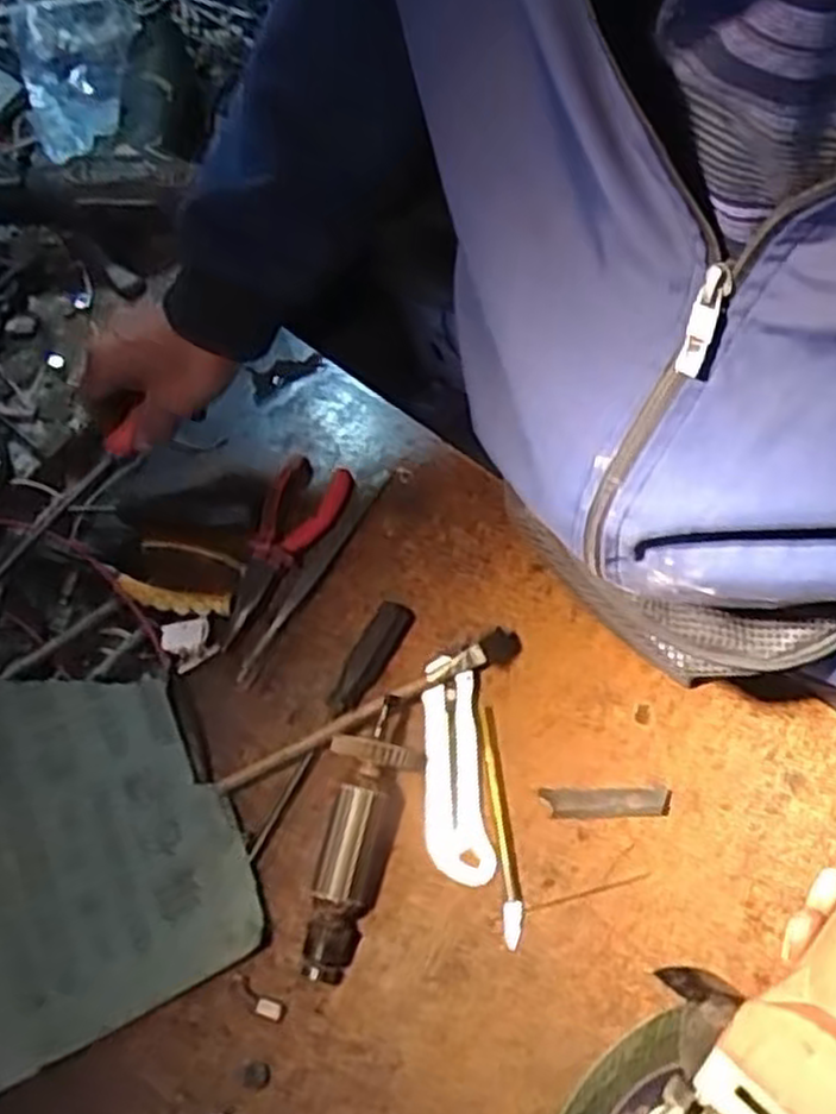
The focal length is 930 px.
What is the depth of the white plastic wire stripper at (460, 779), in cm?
54.6
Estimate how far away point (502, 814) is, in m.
0.529
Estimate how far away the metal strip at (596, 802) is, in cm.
53.5
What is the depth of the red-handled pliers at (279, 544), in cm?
62.2
